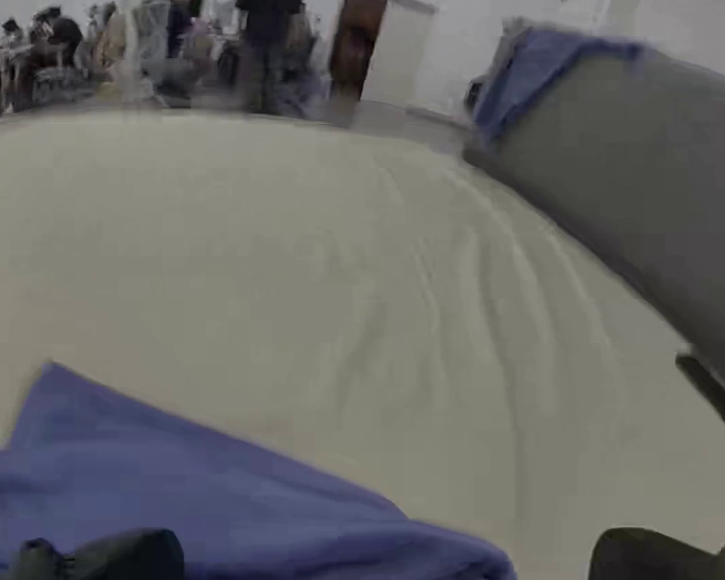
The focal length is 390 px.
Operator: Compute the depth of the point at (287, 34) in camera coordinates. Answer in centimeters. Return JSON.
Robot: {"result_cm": 296.9}
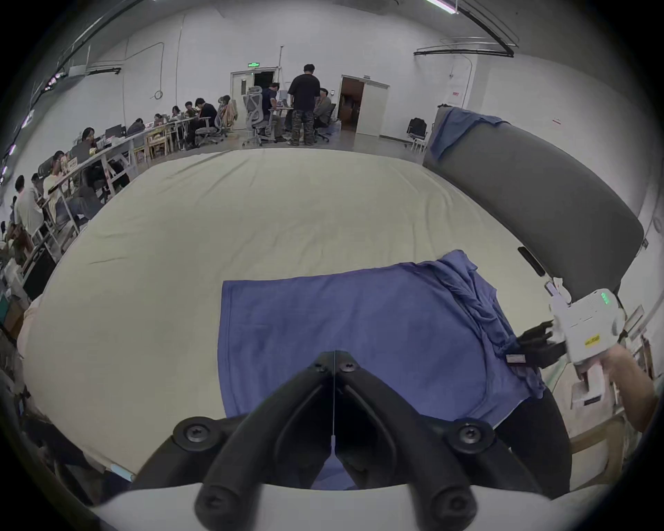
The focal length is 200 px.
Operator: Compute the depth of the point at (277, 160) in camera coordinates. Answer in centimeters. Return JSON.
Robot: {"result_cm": 86.8}
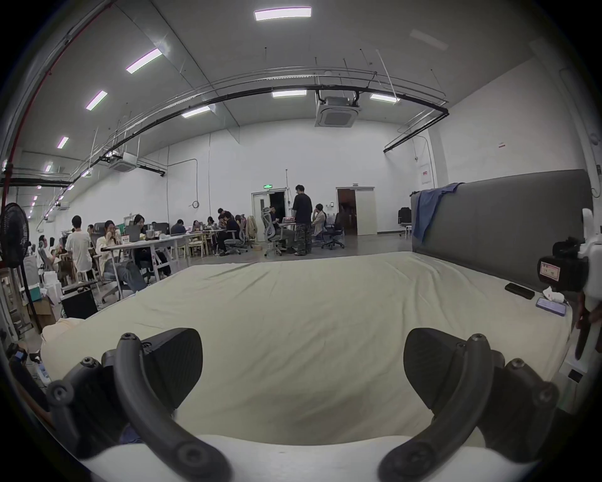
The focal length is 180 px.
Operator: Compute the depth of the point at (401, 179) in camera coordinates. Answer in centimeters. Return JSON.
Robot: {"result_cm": 710.8}
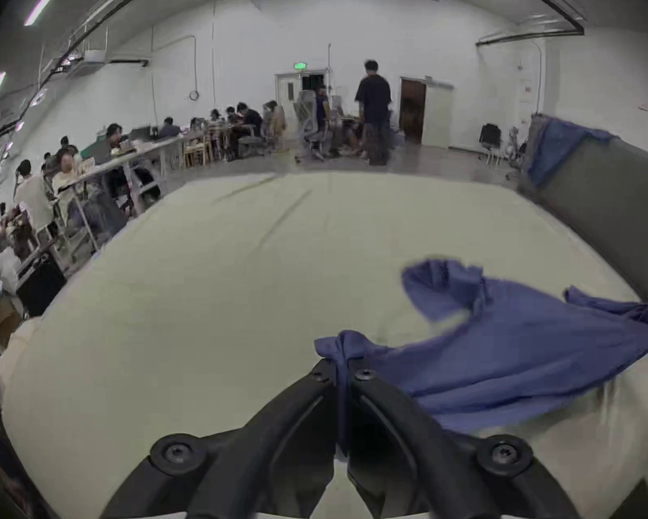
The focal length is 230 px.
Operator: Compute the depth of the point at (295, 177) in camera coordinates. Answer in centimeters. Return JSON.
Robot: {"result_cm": 105.9}
